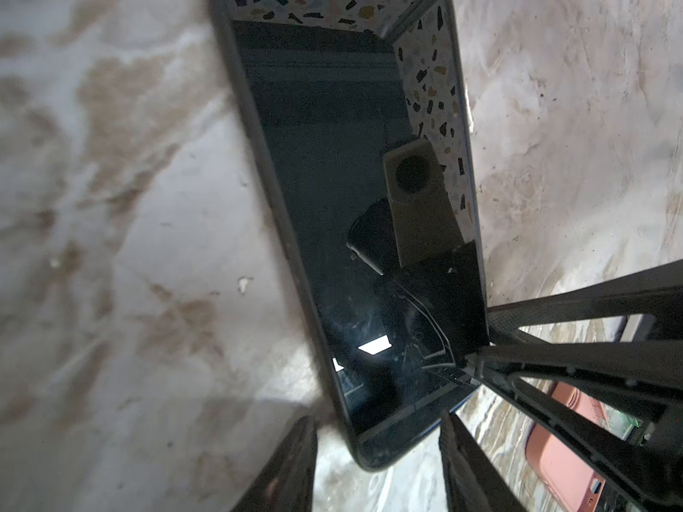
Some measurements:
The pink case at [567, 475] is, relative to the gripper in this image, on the right.
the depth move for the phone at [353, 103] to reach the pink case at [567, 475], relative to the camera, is farther
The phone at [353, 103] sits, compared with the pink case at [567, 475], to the left in the photo.
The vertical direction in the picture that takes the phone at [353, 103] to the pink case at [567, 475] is down.
